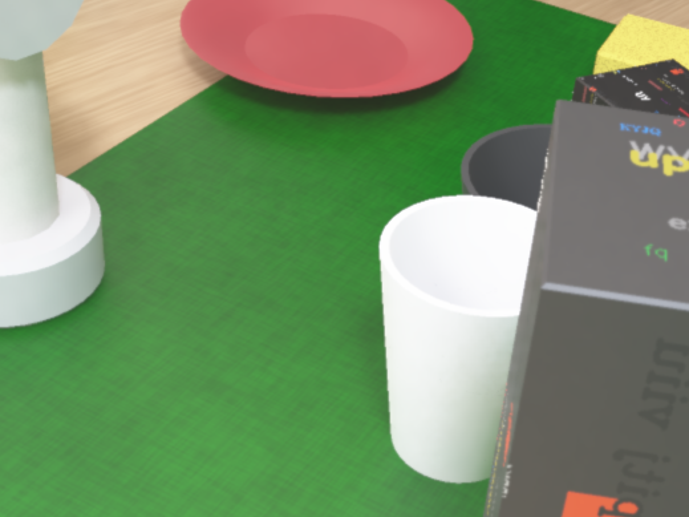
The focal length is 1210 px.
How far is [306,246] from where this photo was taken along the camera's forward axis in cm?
59.1

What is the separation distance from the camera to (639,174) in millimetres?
242

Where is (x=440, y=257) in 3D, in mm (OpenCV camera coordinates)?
(37, -1, 473)

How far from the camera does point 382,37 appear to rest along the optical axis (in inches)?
30.29

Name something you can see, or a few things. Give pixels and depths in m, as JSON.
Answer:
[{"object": "plate", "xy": [325, 31], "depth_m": 0.772}, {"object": "cup", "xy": [448, 340], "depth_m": 0.418}]

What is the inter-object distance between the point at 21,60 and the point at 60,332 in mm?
119

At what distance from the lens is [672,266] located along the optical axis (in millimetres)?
217

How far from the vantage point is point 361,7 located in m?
0.79

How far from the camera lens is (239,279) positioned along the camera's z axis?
56.7cm

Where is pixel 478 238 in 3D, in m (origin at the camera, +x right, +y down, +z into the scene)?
(0.052, -0.008, 0.471)

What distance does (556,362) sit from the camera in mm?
220

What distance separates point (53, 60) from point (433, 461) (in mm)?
388

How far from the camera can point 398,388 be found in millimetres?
455
